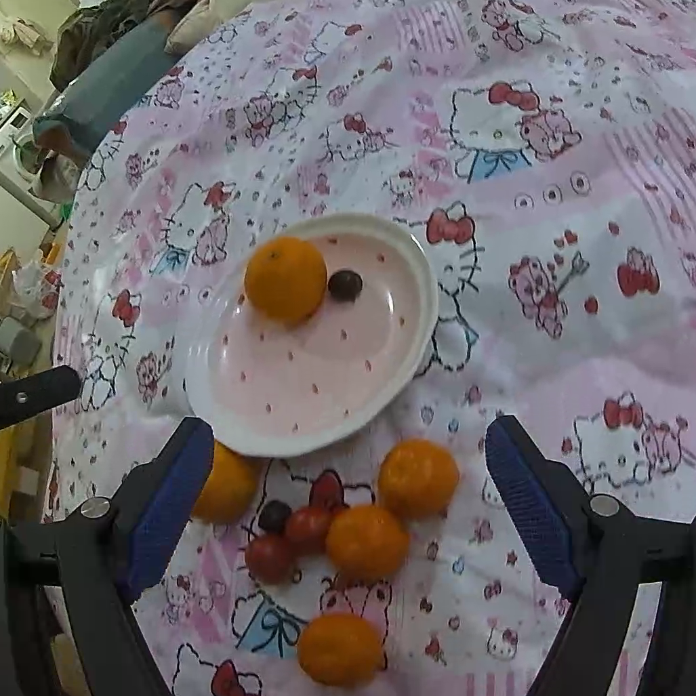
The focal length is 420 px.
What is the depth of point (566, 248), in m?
0.23
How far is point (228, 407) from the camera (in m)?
0.29
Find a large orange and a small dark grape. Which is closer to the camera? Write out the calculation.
Large orange: at (284, 273), depth ≈ 29.7 cm
Small dark grape: at (273, 514), depth ≈ 23.3 cm
Compare the depths: 23.3 < 29.7
Answer: small dark grape
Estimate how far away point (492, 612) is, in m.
0.16
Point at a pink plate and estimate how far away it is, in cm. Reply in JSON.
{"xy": [277, 392], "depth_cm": 29.4}
